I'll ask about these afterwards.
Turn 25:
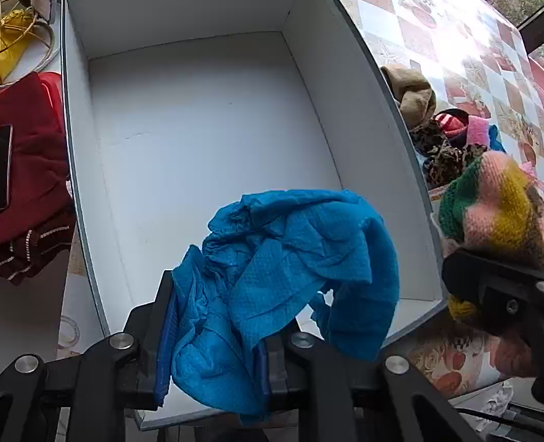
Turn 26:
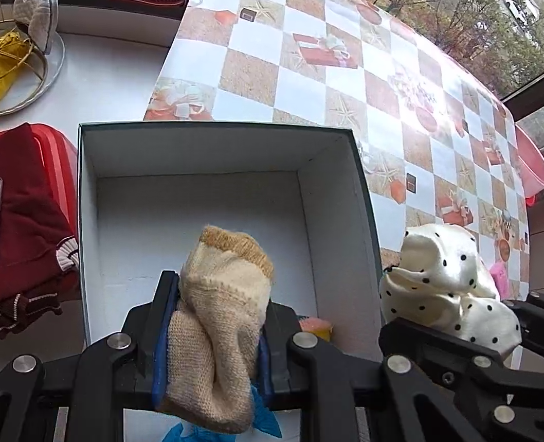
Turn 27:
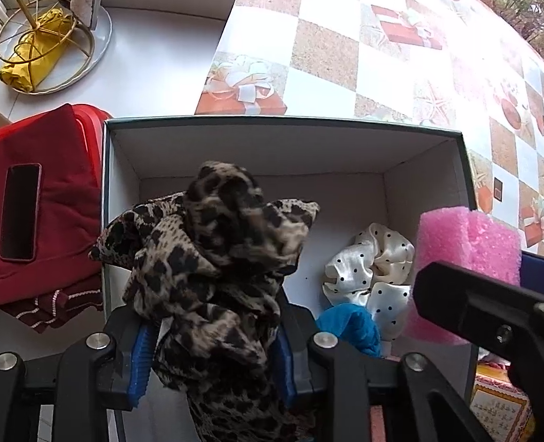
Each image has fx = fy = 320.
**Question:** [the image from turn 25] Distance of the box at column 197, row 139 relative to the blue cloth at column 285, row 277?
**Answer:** 190 mm

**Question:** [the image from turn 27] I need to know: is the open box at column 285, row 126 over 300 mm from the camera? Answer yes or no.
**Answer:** No

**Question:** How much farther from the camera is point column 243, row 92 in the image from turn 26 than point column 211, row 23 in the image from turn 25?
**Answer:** 82 mm

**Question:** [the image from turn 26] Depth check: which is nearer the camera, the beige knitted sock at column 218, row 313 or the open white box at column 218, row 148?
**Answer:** The beige knitted sock

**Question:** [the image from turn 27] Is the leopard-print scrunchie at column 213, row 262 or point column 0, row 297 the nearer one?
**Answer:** The leopard-print scrunchie at column 213, row 262

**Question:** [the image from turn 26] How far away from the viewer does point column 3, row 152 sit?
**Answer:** 397 mm

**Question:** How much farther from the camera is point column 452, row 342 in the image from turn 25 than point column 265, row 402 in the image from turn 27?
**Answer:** 210 mm

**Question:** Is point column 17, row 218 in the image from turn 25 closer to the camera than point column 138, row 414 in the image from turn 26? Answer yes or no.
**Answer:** No

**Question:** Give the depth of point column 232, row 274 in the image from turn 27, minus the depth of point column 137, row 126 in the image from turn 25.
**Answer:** -153 mm

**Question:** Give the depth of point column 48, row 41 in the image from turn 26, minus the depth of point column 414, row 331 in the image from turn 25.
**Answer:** 350 mm

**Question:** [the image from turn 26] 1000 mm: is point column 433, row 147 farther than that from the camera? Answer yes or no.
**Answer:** No

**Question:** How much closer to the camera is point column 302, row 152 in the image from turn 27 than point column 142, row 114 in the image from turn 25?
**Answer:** 50 mm

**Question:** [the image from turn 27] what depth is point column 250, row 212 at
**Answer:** 79 mm

